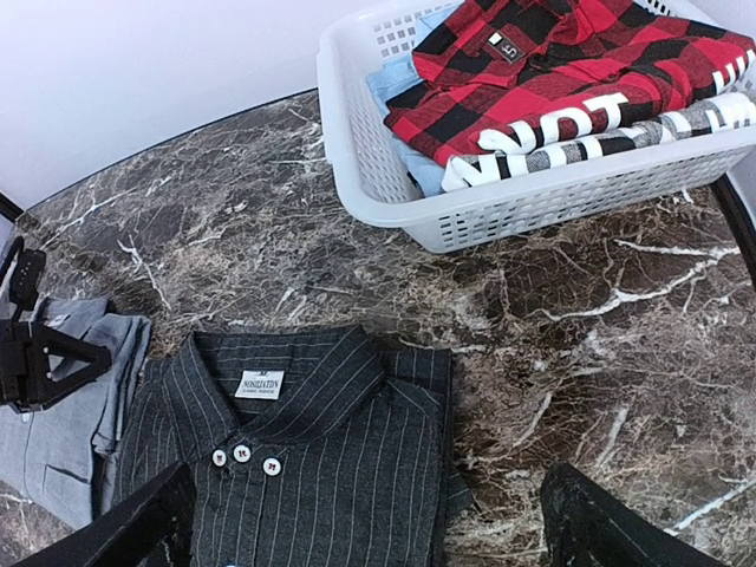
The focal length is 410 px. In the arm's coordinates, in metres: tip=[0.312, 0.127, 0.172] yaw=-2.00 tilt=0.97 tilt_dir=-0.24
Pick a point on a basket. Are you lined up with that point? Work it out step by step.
Basket: at (549, 188)
Where the gripper would land if lowered straight down: (432, 486)
Error right in the image ~ 0.080 m
Error up in the image ~ 0.135 m
Image right, in the arm's axes = (cos(yaw), sin(yaw)) = (cos(-2.00), sin(-2.00)) = (-0.416, -0.909)
Image up, in the arm's axes = (-sin(yaw), cos(yaw)) = (0.909, -0.416)
Move = error right * image right + error up * image up = 0.080 * (-0.416, -0.909) + 0.135 * (0.909, -0.416) = (0.089, -0.129) m
Target = tip + move = (0.312, 0.127) + (0.089, -0.129) = (0.401, -0.002) m
Distance to move = sqrt(0.089**2 + (-0.129)**2) = 0.157 m
Lined up (within 0.02 m)? 0.157 >= 0.02, so no
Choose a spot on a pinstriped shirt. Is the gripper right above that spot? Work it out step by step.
Pinstriped shirt: at (366, 489)
Where the gripper would land if lowered straight down: (432, 486)
Error right in the image ~ -0.039 m
Error up in the image ~ 0.000 m
Image right, in the arm's axes = (cos(yaw), sin(yaw)) = (cos(-2.00), sin(-2.00)) = (-0.416, -0.909)
Image up, in the arm's axes = (-sin(yaw), cos(yaw)) = (0.909, -0.416)
Move = error right * image right + error up * image up = -0.039 * (-0.416, -0.909) + 0.000 * (0.909, -0.416) = (0.016, 0.035) m
Target = tip + move = (0.312, 0.127) + (0.016, 0.035) = (0.328, 0.162) m
Distance to move = sqrt(0.016**2 + 0.035**2) = 0.038 m
Lined up (within 0.02 m)? 0.038 >= 0.02, so no
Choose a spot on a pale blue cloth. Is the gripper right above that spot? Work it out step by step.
Pale blue cloth: at (397, 76)
Where the gripper would land if lowered straight down: (432, 486)
Error right in the image ~ -0.002 m
Error up in the image ~ 0.348 m
Image right, in the arm's axes = (cos(yaw), sin(yaw)) = (cos(-2.00), sin(-2.00)) = (-0.416, -0.909)
Image up, in the arm's axes = (-sin(yaw), cos(yaw)) = (0.909, -0.416)
Move = error right * image right + error up * image up = -0.002 * (-0.416, -0.909) + 0.348 * (0.909, -0.416) = (0.317, -0.143) m
Target = tip + move = (0.312, 0.127) + (0.317, -0.143) = (0.629, -0.016) m
Distance to move = sqrt(0.317**2 + (-0.143)**2) = 0.348 m
Lined up (within 0.02 m)? 0.348 >= 0.02, so no
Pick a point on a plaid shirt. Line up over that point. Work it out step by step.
Plaid shirt: at (536, 71)
Where the gripper would land if lowered straight down: (432, 486)
Error right in the image ~ 0.117 m
Error up in the image ~ 0.283 m
Image right, in the arm's axes = (cos(yaw), sin(yaw)) = (cos(-2.00), sin(-2.00)) = (-0.416, -0.909)
Image up, in the arm's axes = (-sin(yaw), cos(yaw)) = (0.909, -0.416)
Move = error right * image right + error up * image up = 0.117 * (-0.416, -0.909) + 0.283 * (0.909, -0.416) = (0.209, -0.224) m
Target = tip + move = (0.312, 0.127) + (0.209, -0.224) = (0.521, -0.097) m
Distance to move = sqrt(0.209**2 + (-0.224)**2) = 0.306 m
Lined up to begin with (within 0.02 m)? 0.306 >= 0.02, so no
